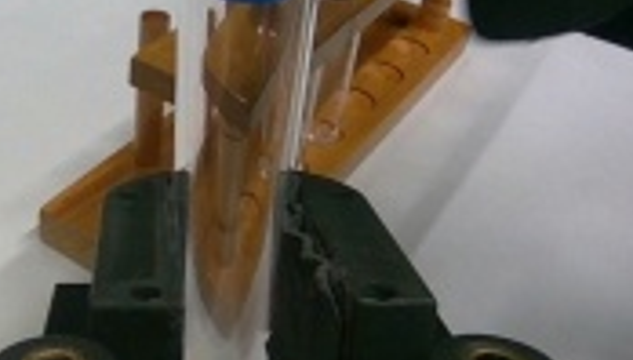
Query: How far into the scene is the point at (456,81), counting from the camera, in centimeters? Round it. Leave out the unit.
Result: 40
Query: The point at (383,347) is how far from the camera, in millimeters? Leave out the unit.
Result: 78
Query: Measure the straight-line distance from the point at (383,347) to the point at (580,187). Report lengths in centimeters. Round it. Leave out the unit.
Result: 29
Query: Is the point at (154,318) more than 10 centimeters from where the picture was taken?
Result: no
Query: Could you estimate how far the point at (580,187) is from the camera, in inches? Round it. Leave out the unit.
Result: 14
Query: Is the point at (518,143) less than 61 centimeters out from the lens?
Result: yes
